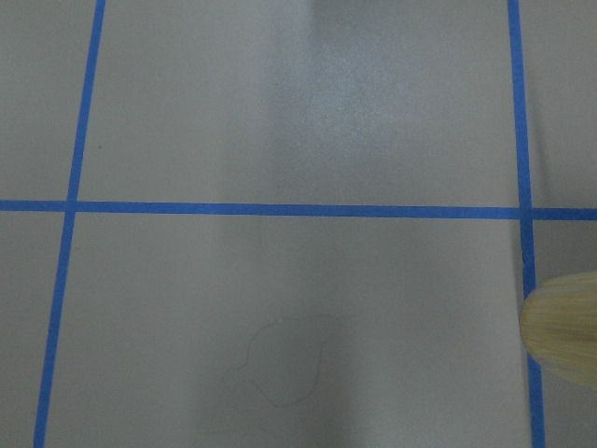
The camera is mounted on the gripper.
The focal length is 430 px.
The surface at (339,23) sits 40.4 cm from the camera.
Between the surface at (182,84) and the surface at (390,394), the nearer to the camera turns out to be the surface at (390,394).
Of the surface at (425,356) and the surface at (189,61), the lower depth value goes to the surface at (425,356).
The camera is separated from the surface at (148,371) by 36.3 cm.
